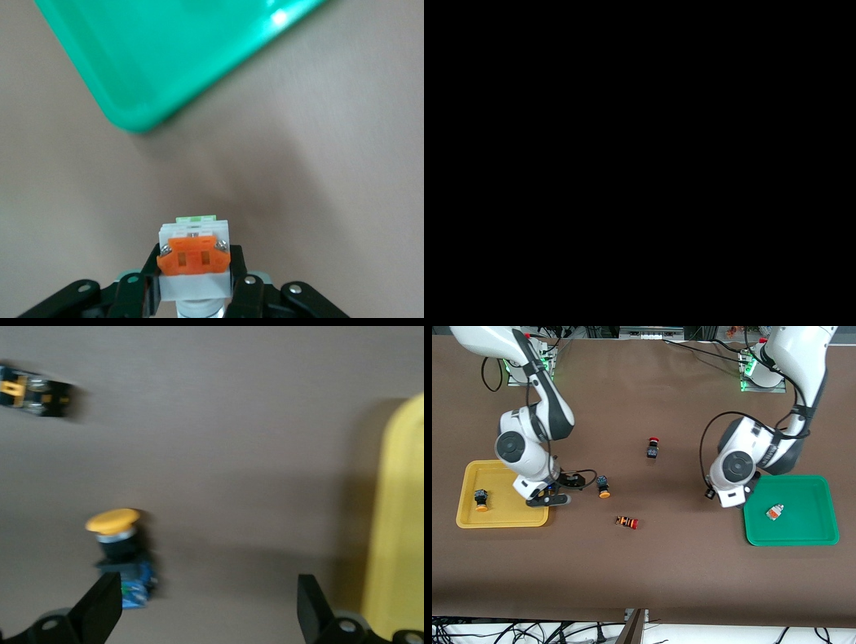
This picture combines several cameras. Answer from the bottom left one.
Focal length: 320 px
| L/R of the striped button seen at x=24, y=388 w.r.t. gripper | Left. |
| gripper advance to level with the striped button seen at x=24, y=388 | 0.09 m. |
